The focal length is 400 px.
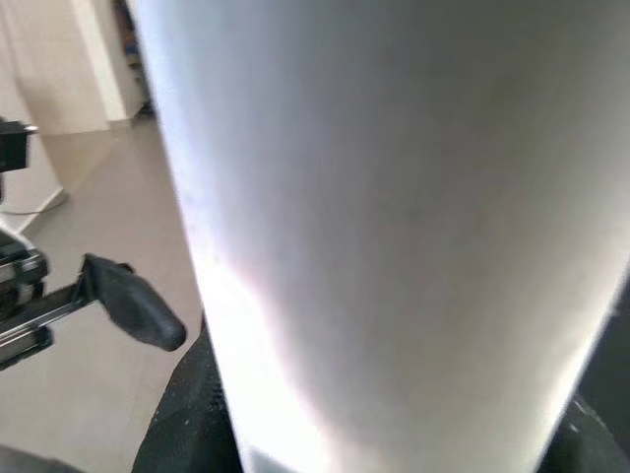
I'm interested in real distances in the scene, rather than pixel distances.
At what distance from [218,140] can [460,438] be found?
5.7 centimetres

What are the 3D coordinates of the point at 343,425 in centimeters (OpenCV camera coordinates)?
(0.4, 3.0, 6.3)

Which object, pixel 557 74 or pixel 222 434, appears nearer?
pixel 557 74

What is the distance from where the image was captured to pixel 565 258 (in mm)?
49

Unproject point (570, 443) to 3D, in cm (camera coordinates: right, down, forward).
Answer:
(4.1, 3.4, 6.4)

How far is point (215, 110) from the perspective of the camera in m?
0.047

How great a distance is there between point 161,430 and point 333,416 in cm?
2.6

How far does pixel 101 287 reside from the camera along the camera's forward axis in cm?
20.4

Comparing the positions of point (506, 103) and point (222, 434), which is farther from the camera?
point (222, 434)

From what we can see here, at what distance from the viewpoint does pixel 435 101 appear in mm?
43

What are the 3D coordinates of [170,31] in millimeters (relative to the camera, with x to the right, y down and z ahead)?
(-16, -22, 44)

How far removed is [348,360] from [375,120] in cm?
3.3

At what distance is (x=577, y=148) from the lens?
44 mm

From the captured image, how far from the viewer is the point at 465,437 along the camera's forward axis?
62mm

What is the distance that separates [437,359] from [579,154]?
3.1cm

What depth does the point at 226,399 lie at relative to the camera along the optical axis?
65mm

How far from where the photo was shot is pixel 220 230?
0.054 meters

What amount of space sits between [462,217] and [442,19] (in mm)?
21

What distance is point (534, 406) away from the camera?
0.199 ft

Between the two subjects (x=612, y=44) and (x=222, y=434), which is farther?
(x=222, y=434)

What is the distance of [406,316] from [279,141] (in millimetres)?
27
